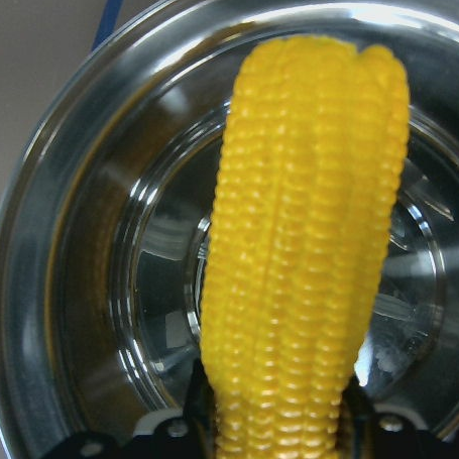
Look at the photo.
To center the corn located at (314,150) on the tool axis, the gripper moves 0.7 cm right and 7.8 cm up.
The range from the camera to the corn located at (314,150) is 10.8 cm.
